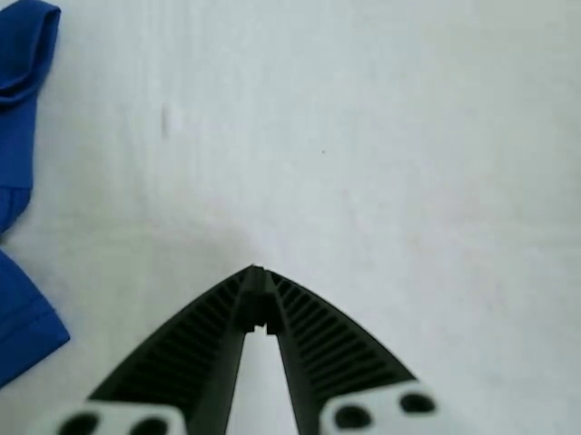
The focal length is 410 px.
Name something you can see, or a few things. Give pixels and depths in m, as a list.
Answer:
- blue shirt (22, 55): 0.147 m

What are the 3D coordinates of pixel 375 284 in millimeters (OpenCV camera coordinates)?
(30, 23, 143)

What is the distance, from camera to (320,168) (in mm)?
148

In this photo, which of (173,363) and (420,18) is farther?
(420,18)

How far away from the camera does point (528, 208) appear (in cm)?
14.0

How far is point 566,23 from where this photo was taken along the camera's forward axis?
0.471 feet

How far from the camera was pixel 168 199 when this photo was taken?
0.152m

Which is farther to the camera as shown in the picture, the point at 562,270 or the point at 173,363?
the point at 562,270

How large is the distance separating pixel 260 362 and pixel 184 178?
0.072 meters

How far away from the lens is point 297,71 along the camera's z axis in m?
0.152

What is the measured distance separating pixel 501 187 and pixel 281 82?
0.282 ft

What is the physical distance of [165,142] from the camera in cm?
15.4

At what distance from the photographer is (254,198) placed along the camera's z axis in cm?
14.9

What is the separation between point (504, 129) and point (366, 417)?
0.114 metres

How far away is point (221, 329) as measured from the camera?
0.326ft

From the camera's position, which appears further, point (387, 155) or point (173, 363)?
point (387, 155)

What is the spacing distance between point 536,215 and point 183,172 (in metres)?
0.125

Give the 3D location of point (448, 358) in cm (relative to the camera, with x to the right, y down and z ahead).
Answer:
(5.3, 4.8, 13.9)
